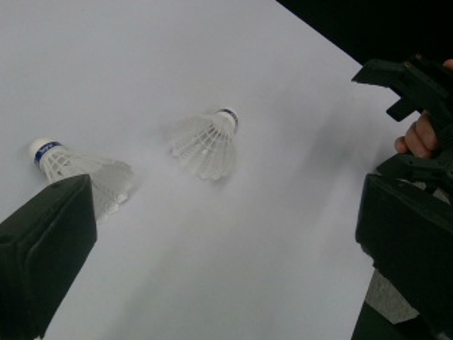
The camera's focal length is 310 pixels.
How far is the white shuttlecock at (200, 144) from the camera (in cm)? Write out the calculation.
Physical size ≈ 6.7 cm
Endpoints: (171, 144), (234, 144)
Size in pixels = 234 − 171 = 63 px
Distance = focal length × physical size / size in pixels = 310 × 6.7 / 63 = 33.0 cm
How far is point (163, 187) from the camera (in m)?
0.275
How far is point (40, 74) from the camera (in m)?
0.289
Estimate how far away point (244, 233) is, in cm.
28.0
